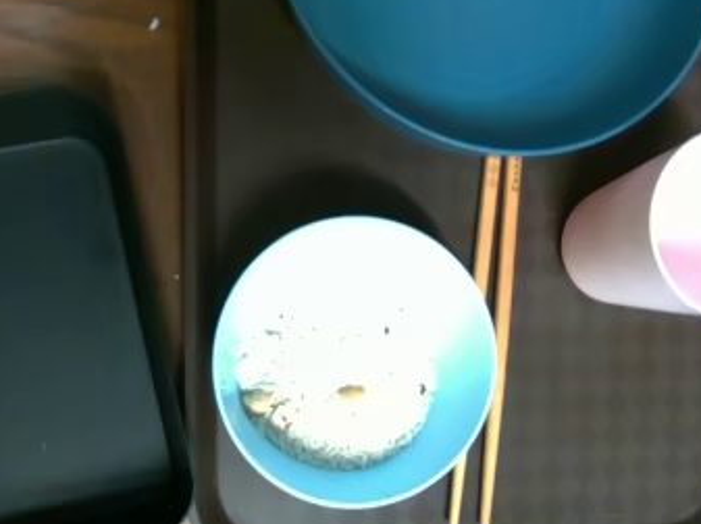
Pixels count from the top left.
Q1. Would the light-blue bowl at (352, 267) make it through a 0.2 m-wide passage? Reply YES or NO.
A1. YES.

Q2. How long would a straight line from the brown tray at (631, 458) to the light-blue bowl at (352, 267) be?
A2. distance from the brown tray at (631, 458) to the light-blue bowl at (352, 267) is roughly 0.187 m

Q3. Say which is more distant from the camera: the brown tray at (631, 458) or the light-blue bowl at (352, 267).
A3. For the brown tray at (631, 458) versus the light-blue bowl at (352, 267), the deeper object is the brown tray.

